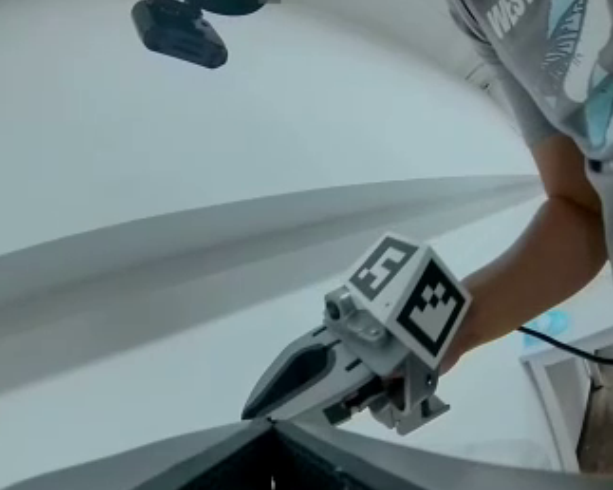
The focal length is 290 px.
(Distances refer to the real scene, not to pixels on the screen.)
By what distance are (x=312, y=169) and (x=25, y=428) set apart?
726 millimetres

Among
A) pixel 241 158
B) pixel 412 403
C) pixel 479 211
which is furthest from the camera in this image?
pixel 479 211

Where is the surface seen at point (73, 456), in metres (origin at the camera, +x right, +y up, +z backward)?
(-0.359, -0.326, -0.287)

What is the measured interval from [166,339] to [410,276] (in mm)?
447

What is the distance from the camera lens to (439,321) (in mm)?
193

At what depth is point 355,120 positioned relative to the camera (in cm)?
85.8

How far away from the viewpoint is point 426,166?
3.085 feet

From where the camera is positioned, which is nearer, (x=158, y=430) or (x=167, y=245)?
(x=158, y=430)

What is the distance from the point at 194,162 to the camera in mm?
483

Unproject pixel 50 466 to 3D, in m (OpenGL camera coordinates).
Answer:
(-0.390, -0.337, -0.260)

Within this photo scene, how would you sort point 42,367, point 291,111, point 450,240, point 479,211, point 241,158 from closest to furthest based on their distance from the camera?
point 42,367 < point 241,158 < point 291,111 < point 450,240 < point 479,211

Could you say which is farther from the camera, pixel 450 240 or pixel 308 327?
pixel 450 240

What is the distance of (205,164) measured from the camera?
1.616 ft

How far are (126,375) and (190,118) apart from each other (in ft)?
1.66

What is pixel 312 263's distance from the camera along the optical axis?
28.19 inches

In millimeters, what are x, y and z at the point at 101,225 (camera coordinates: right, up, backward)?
(-291, 34, -351)

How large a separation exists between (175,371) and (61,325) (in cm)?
22.0

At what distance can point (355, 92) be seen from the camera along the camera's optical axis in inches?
39.20

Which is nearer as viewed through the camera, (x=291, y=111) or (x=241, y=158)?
(x=241, y=158)

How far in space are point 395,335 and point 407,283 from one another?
1.36 inches

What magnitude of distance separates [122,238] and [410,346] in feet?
1.41

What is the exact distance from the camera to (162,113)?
513mm

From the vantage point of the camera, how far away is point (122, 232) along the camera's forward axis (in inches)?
15.24
